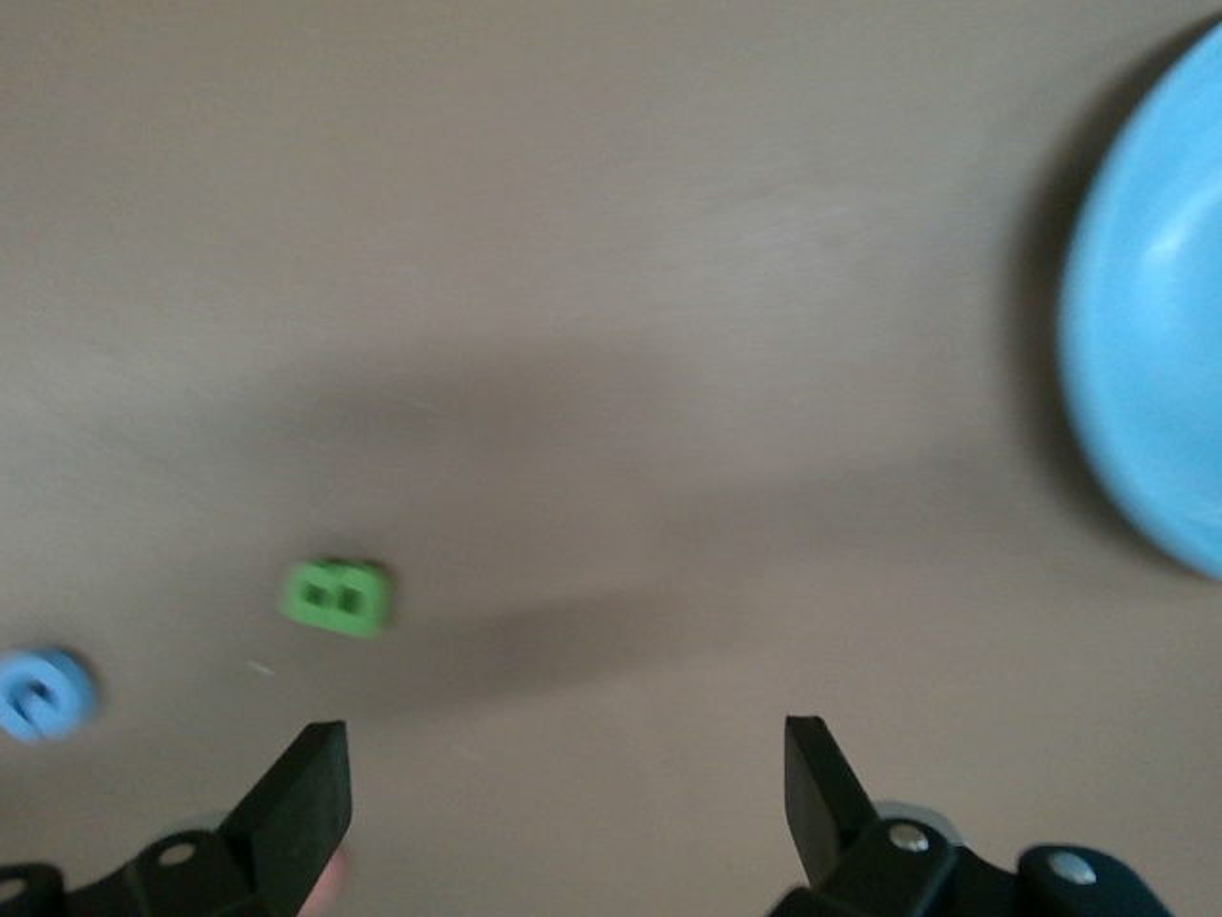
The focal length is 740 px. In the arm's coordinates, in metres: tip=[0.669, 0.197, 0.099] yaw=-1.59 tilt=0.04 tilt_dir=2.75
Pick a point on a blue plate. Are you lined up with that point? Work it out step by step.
Blue plate: pixel (1142, 281)
Where the gripper would land: (587, 582)
Gap right in the picture ≈ 0.186 m
Gap up in the picture ≈ 0.104 m
Picture right, in the arm's axes = (cos(yaw), sin(yaw)) = (cos(-1.59), sin(-1.59)) = (-0.019, -1.000)
Picture up, in the arm's axes = (-sin(yaw), cos(yaw)) = (1.000, -0.019)
Move = gap right × picture right + gap up × picture up = 0.186 × (-0.019, -1.000) + 0.104 × (1.000, -0.019) = (0.100, -0.188) m
Goal = tip + move = (0.669, 0.197) + (0.100, -0.188) = (0.769, 0.009) m
Distance to move = √(0.100² + (-0.188)²) = 0.213 m
Lined up (within 0.02 m)? 0.213 ≥ 0.02, so no
